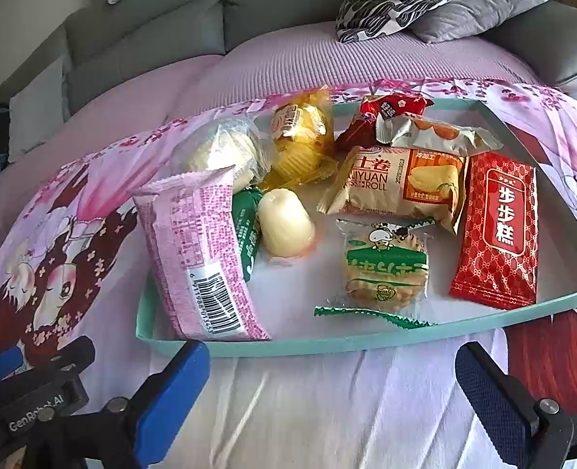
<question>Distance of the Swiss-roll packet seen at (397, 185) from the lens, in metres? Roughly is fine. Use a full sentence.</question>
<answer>The camera is separated from the Swiss-roll packet seen at (397, 185) by 0.17 metres.</answer>
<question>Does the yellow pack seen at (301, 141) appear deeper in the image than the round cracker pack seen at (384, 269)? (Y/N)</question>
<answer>Y</answer>
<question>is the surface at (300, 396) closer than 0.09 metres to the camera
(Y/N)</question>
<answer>N</answer>
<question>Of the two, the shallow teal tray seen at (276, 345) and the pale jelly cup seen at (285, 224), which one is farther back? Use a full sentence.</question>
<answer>Measured from the camera, the farther of the shallow teal tray seen at (276, 345) and the pale jelly cup seen at (285, 224) is the pale jelly cup.</answer>
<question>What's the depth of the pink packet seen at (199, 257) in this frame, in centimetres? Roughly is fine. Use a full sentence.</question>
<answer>The pink packet seen at (199, 257) has a depth from the camera of 14 centimetres.</answer>
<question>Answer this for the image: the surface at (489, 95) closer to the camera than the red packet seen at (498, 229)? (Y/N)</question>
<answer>N</answer>
